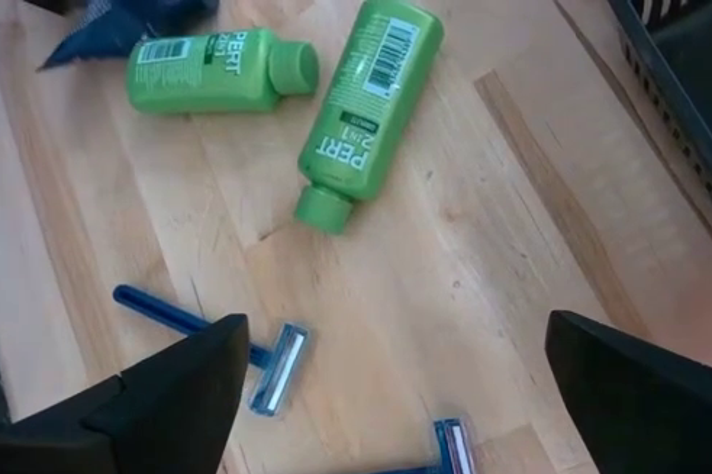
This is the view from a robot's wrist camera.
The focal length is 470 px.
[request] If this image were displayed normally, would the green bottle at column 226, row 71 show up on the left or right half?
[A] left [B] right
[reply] A
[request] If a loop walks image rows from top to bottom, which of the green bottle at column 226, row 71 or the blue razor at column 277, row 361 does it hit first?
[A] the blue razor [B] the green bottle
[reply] B
